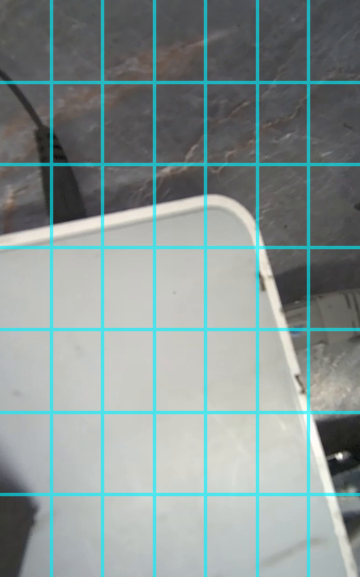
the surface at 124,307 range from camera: 0.07 meters.
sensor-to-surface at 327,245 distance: 0.10 meters.
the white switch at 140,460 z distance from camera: 0.07 meters.
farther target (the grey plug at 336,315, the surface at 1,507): The grey plug at 336,315.
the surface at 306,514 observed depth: 0.07 meters.
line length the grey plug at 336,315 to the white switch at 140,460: 0.06 meters.
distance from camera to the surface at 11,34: 0.09 meters.
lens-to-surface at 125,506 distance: 0.07 meters.
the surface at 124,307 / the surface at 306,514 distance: 0.06 meters.
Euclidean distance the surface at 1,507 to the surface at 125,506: 0.02 meters.
